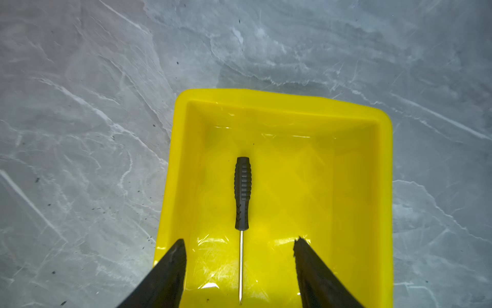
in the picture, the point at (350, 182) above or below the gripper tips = above
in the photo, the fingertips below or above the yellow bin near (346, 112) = below
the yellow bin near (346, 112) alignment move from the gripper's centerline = right: 8cm and up: 5cm
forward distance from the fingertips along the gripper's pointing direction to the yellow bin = 8cm
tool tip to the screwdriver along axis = 9cm
